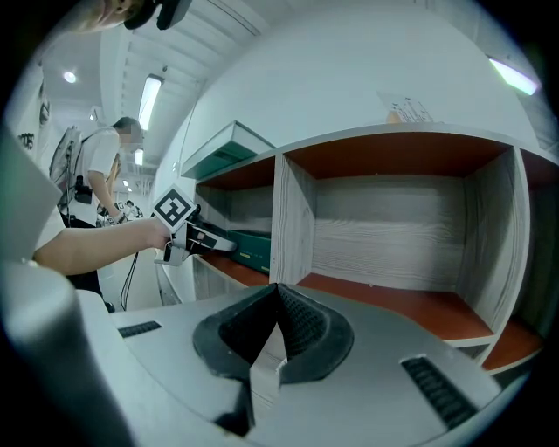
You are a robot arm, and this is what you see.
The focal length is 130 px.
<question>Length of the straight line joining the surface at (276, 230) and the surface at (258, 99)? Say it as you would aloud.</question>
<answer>Five hundred forty-seven millimetres</answer>
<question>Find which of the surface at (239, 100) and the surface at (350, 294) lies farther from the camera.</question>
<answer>The surface at (239, 100)</answer>
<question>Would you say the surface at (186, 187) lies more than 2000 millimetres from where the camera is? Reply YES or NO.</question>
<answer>NO</answer>
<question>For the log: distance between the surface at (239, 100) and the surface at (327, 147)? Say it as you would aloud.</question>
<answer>Six hundred forty millimetres</answer>
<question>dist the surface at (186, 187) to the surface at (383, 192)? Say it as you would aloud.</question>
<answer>One thousand sixty-eight millimetres</answer>
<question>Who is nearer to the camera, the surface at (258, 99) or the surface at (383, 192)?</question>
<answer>The surface at (383, 192)</answer>
